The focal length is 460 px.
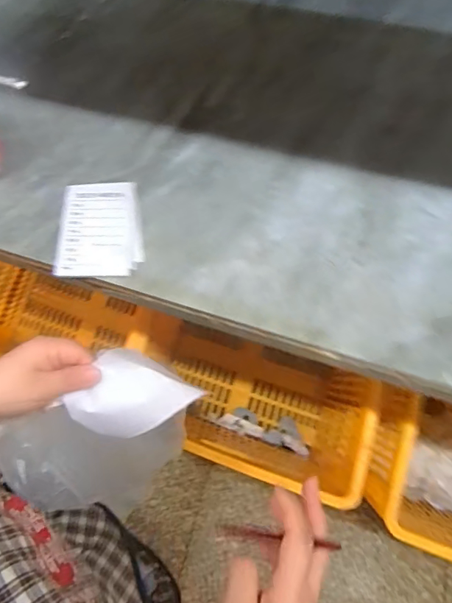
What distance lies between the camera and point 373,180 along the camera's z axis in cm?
60.0

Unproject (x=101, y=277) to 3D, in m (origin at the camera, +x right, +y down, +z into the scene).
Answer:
(-0.143, -0.029, 0.510)

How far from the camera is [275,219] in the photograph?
56.1 centimetres

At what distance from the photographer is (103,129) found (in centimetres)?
60.6

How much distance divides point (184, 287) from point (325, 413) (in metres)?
0.881

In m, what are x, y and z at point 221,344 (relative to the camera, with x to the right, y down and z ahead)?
(-0.019, 0.114, 1.341)

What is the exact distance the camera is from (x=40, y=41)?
681 mm

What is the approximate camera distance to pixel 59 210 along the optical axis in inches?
21.53

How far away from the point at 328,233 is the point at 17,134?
44.0 centimetres

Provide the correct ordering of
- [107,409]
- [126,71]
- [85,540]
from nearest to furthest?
[107,409]
[85,540]
[126,71]

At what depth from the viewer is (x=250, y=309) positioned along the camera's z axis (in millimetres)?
511

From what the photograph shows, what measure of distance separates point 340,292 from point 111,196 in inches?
11.60

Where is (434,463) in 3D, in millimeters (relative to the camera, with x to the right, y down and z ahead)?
(490, 378, 1234)

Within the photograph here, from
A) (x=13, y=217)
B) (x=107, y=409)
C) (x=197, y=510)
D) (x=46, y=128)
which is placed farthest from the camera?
(x=197, y=510)

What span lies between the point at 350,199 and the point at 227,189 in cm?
15.0

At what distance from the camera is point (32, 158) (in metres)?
0.580

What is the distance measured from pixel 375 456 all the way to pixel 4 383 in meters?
0.876

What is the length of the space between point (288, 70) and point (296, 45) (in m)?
0.054

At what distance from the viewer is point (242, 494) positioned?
128.9 cm

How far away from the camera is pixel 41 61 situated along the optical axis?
2.194 ft

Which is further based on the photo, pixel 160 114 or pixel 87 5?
pixel 87 5

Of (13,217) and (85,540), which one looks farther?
(13,217)

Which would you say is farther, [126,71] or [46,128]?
[126,71]
